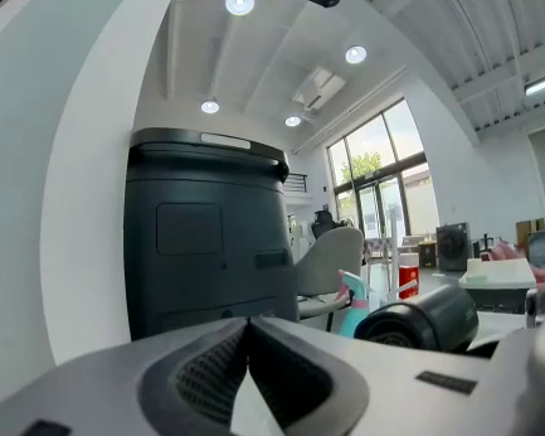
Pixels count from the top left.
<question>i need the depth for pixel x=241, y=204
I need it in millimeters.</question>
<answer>485 mm.</answer>
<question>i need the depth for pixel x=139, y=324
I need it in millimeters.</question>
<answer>315 mm.</answer>
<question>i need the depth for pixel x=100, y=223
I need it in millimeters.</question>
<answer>191 mm.</answer>
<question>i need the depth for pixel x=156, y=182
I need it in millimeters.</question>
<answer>381 mm.</answer>
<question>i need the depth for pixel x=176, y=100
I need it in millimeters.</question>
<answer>4565 mm.</answer>
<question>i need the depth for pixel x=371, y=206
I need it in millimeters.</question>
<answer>5191 mm.</answer>
